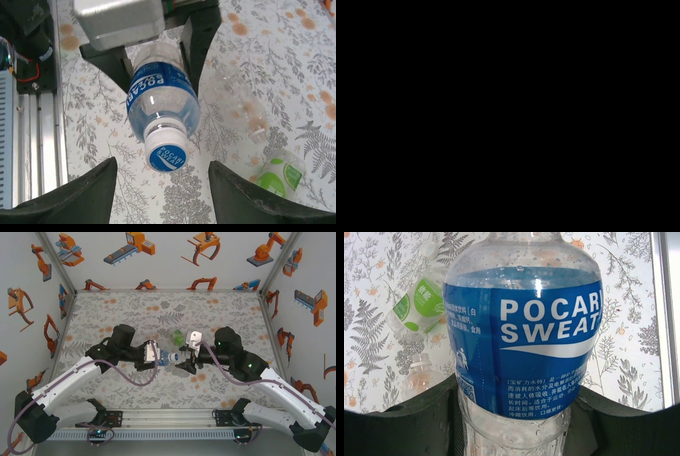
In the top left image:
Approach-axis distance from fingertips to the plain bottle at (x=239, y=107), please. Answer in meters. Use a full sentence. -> Moving straight along its axis, the tool tip reaches the level of the plain bottle at (x=239, y=107) after 0.279 m.
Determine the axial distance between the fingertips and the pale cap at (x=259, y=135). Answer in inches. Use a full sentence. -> To be level with the pale cap at (x=259, y=135), the gripper must still advance 7.6 in.
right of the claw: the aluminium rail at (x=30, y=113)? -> no
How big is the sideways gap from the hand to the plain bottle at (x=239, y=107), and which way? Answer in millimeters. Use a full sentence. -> The lateral move that lines the hand up with the plain bottle at (x=239, y=107) is 158 mm right.
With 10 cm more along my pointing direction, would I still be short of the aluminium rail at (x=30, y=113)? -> yes
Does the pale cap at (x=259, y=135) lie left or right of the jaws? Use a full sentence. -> Aligning the TCP with the pale cap at (x=259, y=135) requires a shift to the right.
